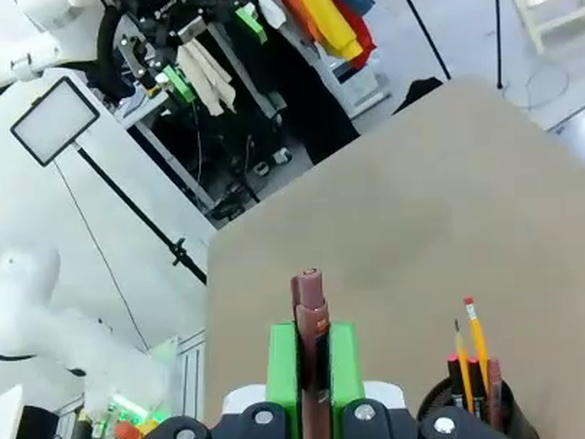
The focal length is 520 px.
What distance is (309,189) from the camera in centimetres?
94.1

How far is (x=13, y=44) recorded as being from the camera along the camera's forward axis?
665mm

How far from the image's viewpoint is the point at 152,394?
37.96 inches

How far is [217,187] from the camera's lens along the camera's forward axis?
3495 millimetres

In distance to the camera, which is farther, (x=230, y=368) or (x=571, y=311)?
(x=230, y=368)

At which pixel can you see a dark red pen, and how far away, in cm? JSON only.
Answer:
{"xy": [306, 311], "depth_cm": 13.9}

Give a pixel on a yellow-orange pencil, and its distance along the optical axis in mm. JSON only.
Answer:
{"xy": [478, 344], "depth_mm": 377}

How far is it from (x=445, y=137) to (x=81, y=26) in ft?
1.858

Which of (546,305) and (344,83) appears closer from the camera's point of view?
(546,305)

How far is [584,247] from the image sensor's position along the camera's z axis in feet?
1.682

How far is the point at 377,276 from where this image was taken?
68.5 centimetres

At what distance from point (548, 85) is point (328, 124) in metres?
1.135

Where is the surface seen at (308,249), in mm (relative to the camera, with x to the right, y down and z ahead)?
(25, 46, 818)

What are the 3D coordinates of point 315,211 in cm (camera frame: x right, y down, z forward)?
(3.8, -1.3, 87.7)

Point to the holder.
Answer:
(512, 428)

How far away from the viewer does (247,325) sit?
77.2cm

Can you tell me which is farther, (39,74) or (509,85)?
(509,85)

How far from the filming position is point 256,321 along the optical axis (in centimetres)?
76.7

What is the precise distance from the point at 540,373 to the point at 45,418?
1603 mm

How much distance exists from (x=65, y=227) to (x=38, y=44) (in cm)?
126.0
